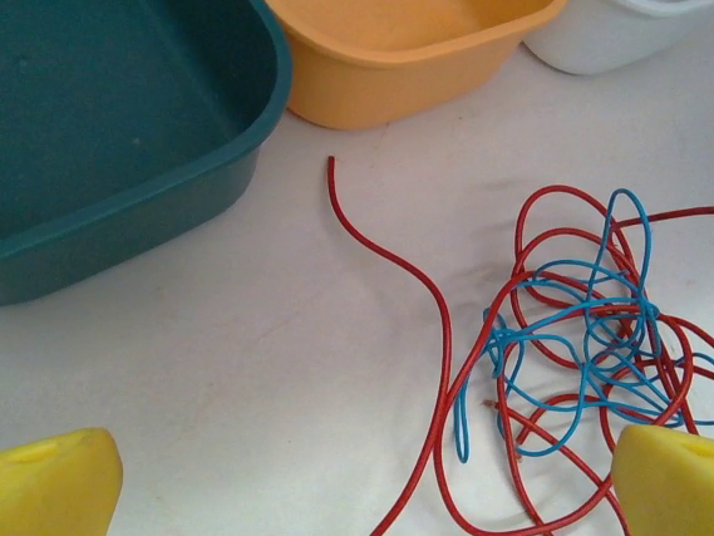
Would the spot at (566, 465) be more than 13 cm from the camera in this shot? Reply YES or NO.

YES

Would the spot at (328, 74) be more than 30 cm from the camera in this shot? Reply YES or NO.

NO

Would the spot at (95, 65) be more than 51 cm from the camera in this shot? Reply YES or NO.

NO

Would the spot at (74, 294) be more than 10 cm from the camera in this shot? Reply YES or NO.

YES

Would the spot at (218, 244) be more than 10 cm from the camera in this shot? Reply YES or NO.

YES

Would the spot at (543, 428) be more than 9 cm from the camera in this shot? Reply YES or NO.

YES

Is the separation between the spot at (191, 436) and the camera under 30 cm? Reply YES or NO.

YES

How far would I have to move to get from the spot at (74, 294) to the spot at (191, 436) in a straight line (cm)?

7.3 cm

